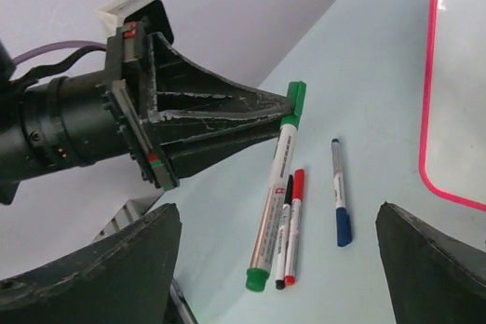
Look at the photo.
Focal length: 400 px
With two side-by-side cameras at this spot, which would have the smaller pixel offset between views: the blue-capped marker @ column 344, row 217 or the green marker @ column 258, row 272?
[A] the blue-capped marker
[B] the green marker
A
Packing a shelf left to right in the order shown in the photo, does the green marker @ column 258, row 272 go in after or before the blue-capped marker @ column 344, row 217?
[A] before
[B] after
A
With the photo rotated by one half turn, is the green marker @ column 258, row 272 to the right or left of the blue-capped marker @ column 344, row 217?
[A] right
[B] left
A
